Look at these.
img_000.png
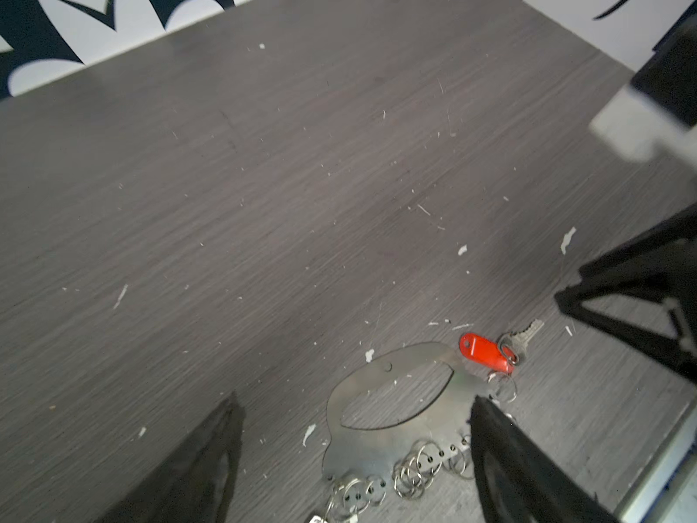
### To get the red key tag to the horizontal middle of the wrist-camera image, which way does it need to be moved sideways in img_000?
Left

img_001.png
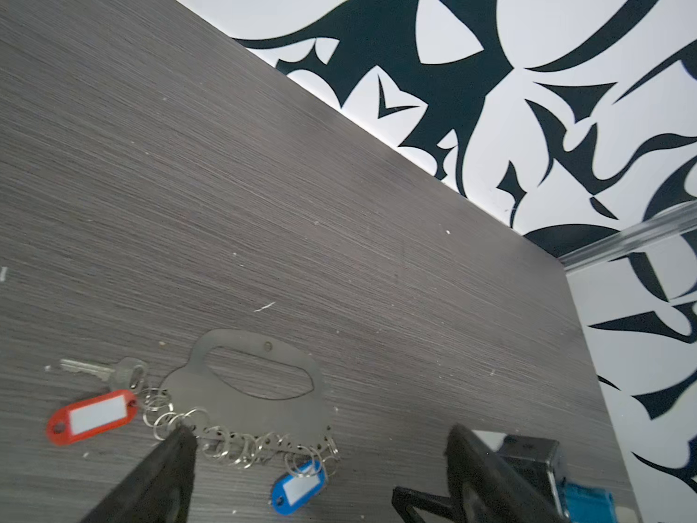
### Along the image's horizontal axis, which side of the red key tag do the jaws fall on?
Right

